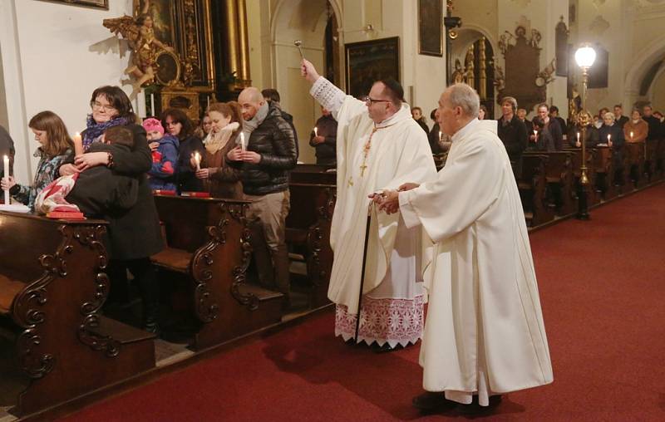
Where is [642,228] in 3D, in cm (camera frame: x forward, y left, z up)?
(831, -424, -24)

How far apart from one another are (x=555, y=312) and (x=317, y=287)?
1.89 metres

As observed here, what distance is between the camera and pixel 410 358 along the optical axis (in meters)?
3.92

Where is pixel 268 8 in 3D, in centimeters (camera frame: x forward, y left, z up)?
(1296, 137, 431)

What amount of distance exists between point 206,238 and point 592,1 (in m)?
20.4

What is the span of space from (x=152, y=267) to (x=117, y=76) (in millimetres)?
5406

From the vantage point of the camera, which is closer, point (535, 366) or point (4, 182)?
point (535, 366)

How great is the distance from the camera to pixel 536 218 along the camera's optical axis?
27.9ft

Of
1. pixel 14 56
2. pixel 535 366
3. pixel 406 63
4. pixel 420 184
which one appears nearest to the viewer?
pixel 535 366

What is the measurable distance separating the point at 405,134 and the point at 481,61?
14.2 m

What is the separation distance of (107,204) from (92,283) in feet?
1.68

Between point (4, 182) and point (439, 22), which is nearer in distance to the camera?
point (4, 182)

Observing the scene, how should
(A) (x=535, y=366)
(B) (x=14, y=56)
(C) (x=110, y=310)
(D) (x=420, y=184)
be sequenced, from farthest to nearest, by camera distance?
(B) (x=14, y=56)
(C) (x=110, y=310)
(D) (x=420, y=184)
(A) (x=535, y=366)

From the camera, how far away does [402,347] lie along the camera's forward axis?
4082 mm

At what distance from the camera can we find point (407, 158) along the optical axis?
3.88 m

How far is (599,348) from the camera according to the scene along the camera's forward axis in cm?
402

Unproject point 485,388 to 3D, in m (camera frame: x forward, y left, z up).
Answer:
(3.01, -0.76, -0.88)

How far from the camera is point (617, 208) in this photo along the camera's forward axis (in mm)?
10320

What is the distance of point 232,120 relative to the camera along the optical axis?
5270 mm

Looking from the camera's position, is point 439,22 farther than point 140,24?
Yes

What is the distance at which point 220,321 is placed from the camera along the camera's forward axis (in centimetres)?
419

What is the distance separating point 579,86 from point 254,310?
55.8 ft

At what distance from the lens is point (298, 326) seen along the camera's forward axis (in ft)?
15.2
